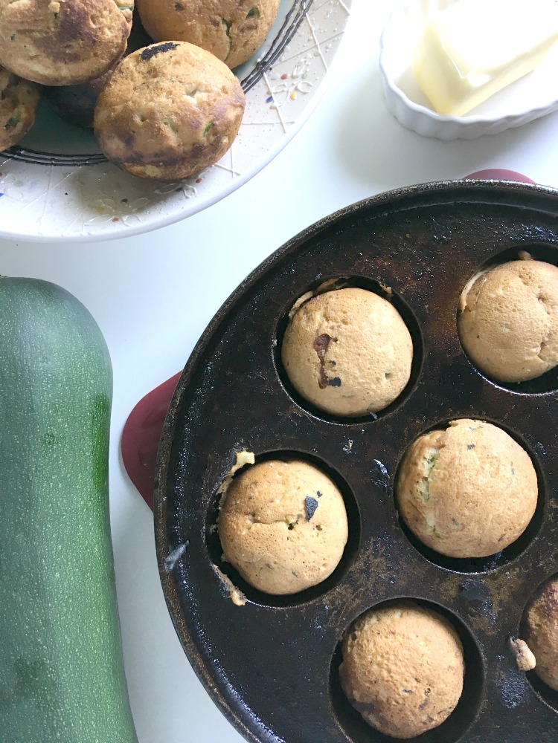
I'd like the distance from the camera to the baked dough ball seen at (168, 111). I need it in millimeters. 285
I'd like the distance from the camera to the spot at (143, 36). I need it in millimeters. 315
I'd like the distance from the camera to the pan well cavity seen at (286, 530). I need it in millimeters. 312
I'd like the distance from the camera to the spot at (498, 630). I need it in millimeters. 320
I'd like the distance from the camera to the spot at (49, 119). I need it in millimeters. 322
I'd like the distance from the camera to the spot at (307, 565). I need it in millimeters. 313
